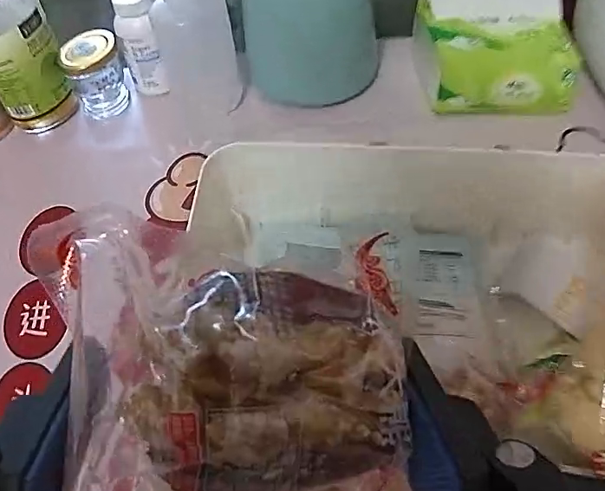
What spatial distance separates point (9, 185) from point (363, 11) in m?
0.331

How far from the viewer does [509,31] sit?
381 millimetres

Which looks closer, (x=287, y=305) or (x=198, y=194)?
(x=287, y=305)

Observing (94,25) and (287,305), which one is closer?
(287,305)

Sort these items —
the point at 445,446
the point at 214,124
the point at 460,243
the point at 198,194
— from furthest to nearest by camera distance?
the point at 214,124 > the point at 460,243 > the point at 198,194 > the point at 445,446

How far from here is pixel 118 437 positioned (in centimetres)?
8.9

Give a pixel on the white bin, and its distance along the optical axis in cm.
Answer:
[413,172], 30.8 cm

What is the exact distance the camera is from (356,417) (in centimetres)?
9.2

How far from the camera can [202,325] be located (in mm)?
96

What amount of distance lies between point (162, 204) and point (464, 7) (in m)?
0.288

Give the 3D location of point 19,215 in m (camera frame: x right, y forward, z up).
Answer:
(-0.232, 0.395, 0.023)

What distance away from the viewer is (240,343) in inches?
3.69

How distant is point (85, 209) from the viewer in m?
0.393

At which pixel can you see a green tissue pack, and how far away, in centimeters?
(500, 51), 37.8 centimeters

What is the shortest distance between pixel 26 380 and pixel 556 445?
0.328 metres

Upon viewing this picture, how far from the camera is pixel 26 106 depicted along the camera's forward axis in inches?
16.12

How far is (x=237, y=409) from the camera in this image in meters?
0.090

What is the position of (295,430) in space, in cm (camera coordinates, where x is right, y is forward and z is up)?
(-0.1, 9.0, -3.3)

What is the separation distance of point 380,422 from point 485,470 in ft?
0.075
